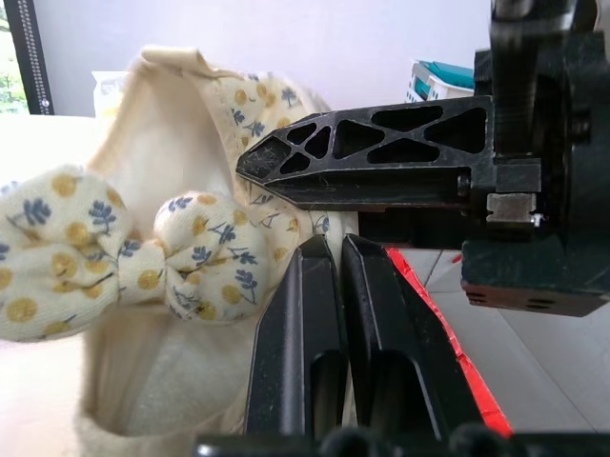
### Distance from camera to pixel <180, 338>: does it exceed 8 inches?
no

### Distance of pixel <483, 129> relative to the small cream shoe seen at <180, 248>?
Around 3.2 inches.

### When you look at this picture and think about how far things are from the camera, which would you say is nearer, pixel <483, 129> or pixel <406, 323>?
It's pixel <406, 323>.

